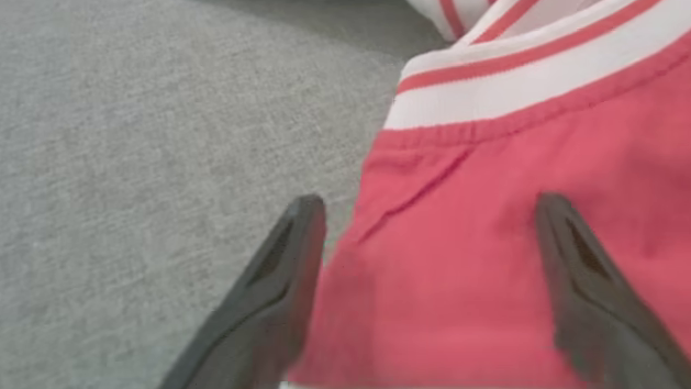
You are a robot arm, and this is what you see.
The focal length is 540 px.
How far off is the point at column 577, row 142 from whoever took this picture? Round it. around 11cm
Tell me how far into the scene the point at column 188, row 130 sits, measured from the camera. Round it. around 16cm
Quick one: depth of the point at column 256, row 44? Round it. around 18cm
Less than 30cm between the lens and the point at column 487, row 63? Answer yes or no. yes
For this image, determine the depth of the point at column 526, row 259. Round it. around 10cm
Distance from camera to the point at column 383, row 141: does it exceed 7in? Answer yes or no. no
